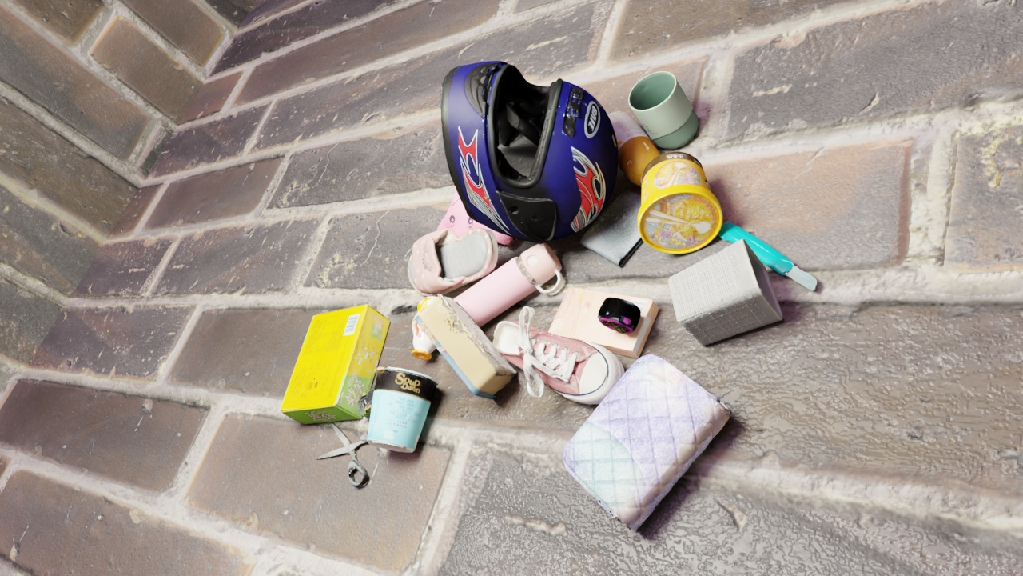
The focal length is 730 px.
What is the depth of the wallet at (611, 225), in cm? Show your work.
Edge pixels: (638, 193), (592, 250)
True size across the view ≈ 11.8 cm
Size in pixels = √((638 − 592)² + (250 − 193)²) = 73 px
Distance = focal length × true size / size in pixels = 730 × 11.8 / 73 = 118.0 cm
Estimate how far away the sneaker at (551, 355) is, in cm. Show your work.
Edge pixels: (495, 327), (610, 390)
True size across the view ≈ 19.0 cm
Size in pixels = √((610 − 495)² + (390 − 327)²) = 131 px
Distance = focal length × true size / size in pixels = 730 × 19.0 / 131 = 105.9 cm
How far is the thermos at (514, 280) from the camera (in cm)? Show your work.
Edge pixels: (466, 313), (555, 253)
True size across the view ≈ 17.9 cm
Size in pixels = √((555 − 466)² + (313 − 253)²) = 107 px
Distance = focal length × true size / size in pixels = 730 × 17.9 / 107 = 122.1 cm
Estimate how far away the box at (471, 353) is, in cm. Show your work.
Edge pixels: (424, 298), (500, 389)
True size across the view ≈ 18.7 cm
Size in pixels = √((500 − 424)² + (389 − 298)²) = 119 px
Distance = focal length × true size / size in pixels = 730 × 18.7 / 119 = 114.7 cm
